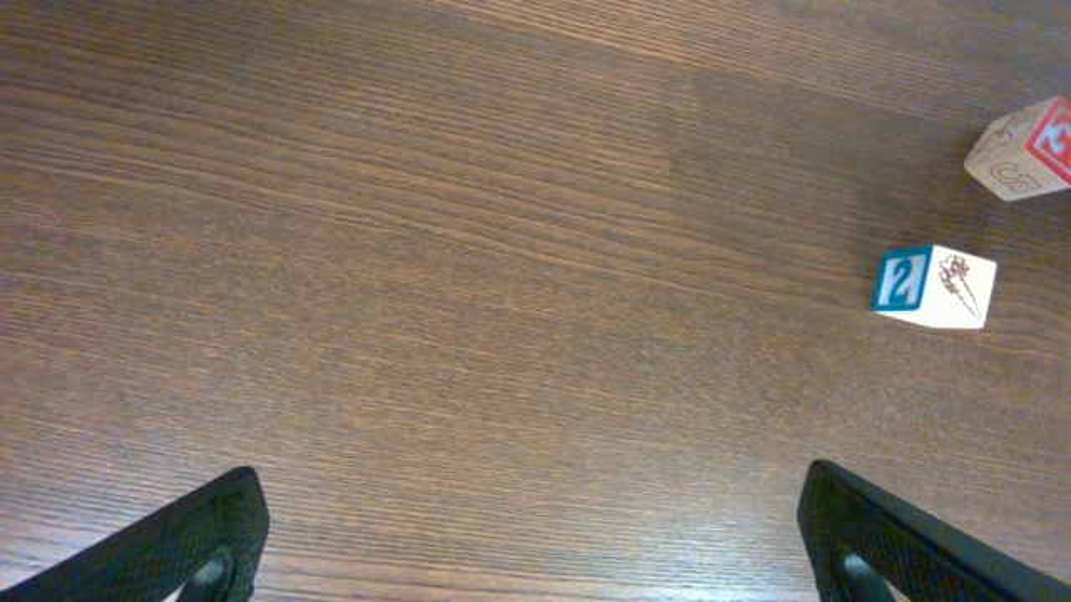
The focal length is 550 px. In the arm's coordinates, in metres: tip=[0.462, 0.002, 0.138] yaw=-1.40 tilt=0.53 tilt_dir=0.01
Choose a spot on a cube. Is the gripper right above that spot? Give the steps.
Cube: pixel (934, 281)
Where the gripper would land: (503, 398)
Gap right in the image: about 0.183 m
Gap up in the image: about 0.053 m
Image right, in the arm's axes = (cos(yaw), sin(yaw)) = (cos(-1.40), sin(-1.40)) = (0.170, -0.985)
Image up, in the arm's axes = (-sin(yaw), cos(yaw)) = (0.985, 0.170)
Move = gap right * image right + gap up * image up = 0.183 * (0.170, -0.985) + 0.053 * (0.985, 0.170) = (0.083, -0.171) m
Target = tip + move = (0.462, 0.002) + (0.083, -0.171) = (0.545, -0.169) m
Distance to move = sqrt(0.083^2 + (-0.171)^2) = 0.190 m
Lined up (within 0.02 m)? 0.190 >= 0.02, so no
